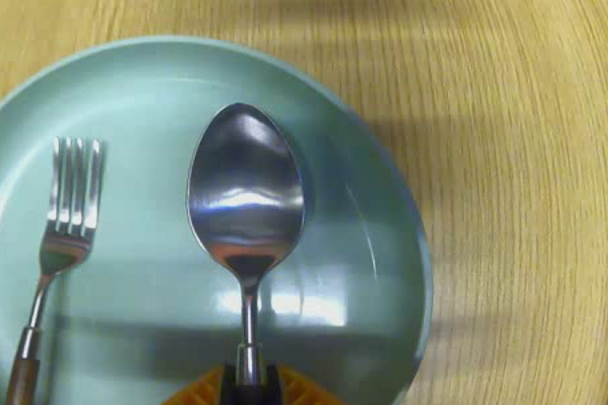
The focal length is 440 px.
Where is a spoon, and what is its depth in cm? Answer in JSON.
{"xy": [244, 173], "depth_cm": 15.3}
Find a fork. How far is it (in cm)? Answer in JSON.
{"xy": [78, 153], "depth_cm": 18.6}
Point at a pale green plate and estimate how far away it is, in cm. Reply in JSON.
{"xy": [143, 307], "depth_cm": 18.0}
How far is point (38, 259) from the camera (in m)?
0.184
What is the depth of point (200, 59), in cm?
16.7
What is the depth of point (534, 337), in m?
0.162
